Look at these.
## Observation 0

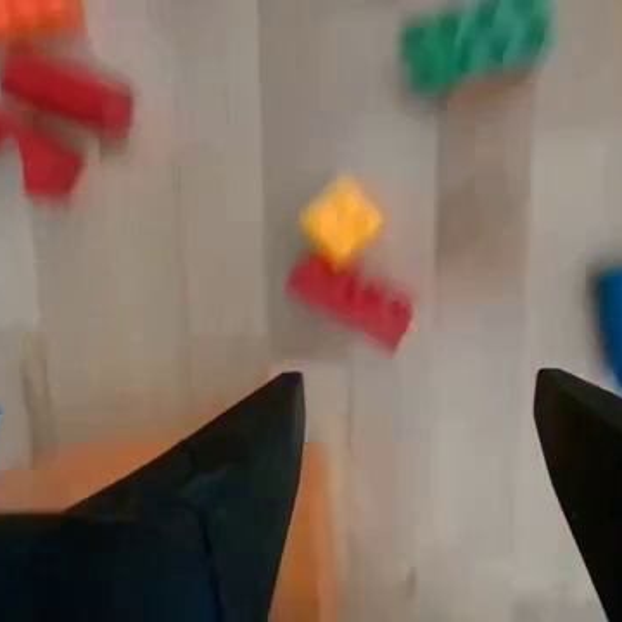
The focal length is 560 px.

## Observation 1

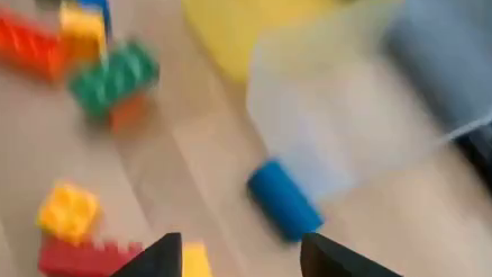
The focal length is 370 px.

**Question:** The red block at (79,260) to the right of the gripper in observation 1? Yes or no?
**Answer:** no

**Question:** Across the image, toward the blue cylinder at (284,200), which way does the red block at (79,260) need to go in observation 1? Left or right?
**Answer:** right

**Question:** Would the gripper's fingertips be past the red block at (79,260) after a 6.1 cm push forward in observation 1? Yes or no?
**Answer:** no

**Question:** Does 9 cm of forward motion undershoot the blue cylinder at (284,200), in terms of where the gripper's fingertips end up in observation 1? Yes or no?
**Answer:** yes

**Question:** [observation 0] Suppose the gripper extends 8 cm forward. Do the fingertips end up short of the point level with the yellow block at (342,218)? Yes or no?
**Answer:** yes

